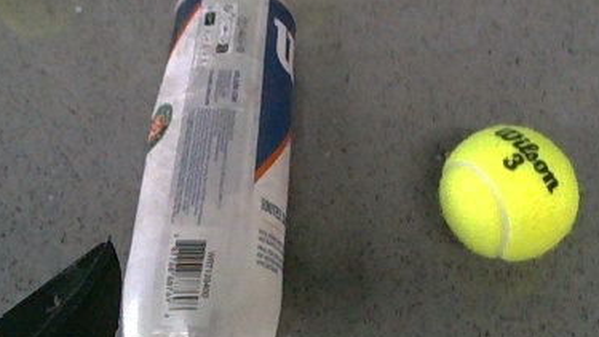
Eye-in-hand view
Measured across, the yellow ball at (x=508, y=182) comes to 6.3 cm.
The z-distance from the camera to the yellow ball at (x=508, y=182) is 28.8 cm.
